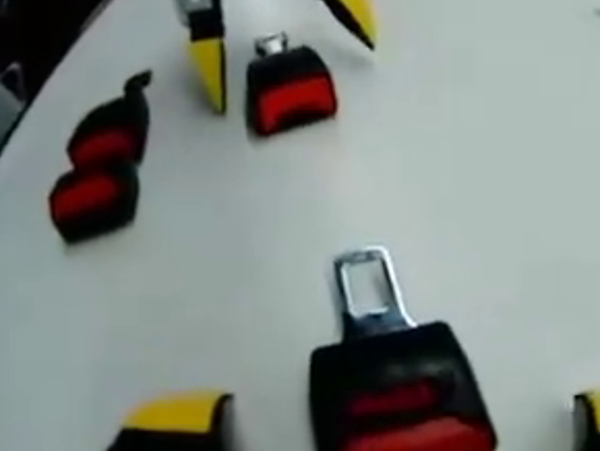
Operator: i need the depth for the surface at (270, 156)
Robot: I'd say 24.2 centimeters.
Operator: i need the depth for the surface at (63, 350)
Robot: I'd say 18.1 centimeters.
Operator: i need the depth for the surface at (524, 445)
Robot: I'd say 11.1 centimeters.
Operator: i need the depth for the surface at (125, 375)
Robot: I'd say 16.6 centimeters.
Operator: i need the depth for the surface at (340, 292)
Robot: I'd say 16.4 centimeters.
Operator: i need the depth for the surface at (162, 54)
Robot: I'd say 40.7 centimeters.
